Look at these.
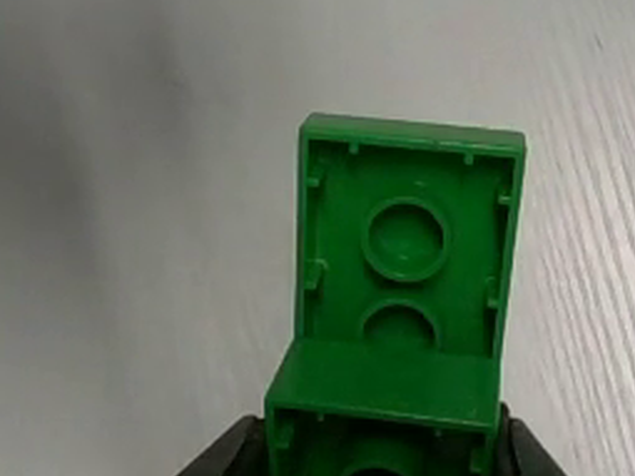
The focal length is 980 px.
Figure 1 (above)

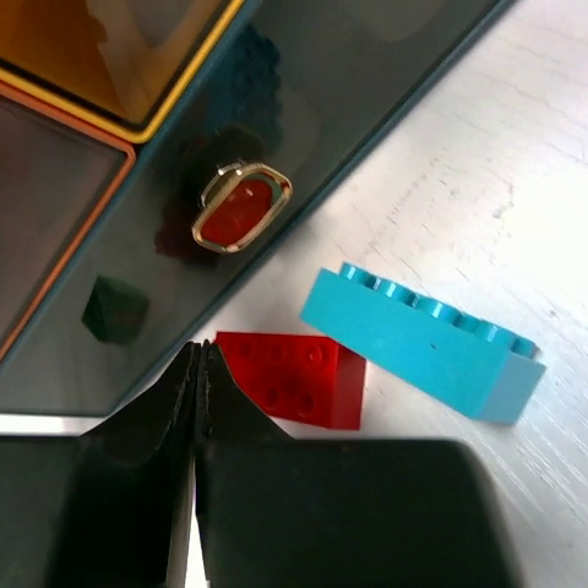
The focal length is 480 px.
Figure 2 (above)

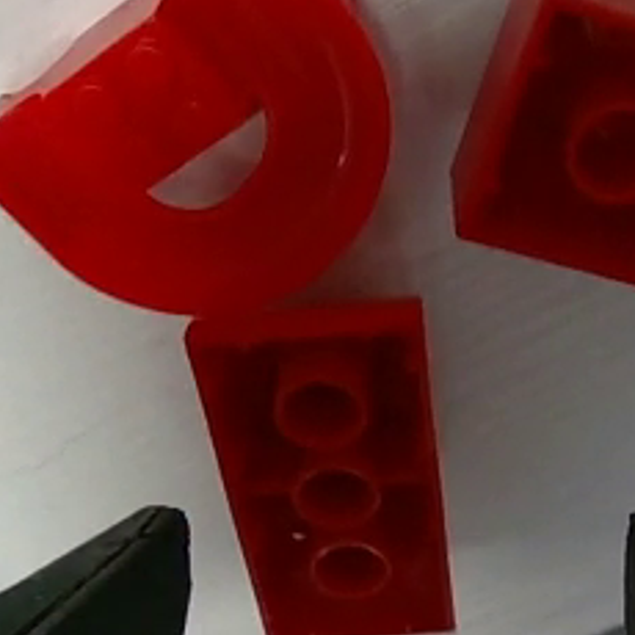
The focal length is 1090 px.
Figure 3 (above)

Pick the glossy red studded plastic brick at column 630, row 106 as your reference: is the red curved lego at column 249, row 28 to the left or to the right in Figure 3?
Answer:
Left.
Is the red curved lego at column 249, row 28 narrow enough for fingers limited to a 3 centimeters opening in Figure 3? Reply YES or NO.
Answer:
NO.
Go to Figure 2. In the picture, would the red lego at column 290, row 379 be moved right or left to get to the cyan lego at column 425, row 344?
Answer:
Right.
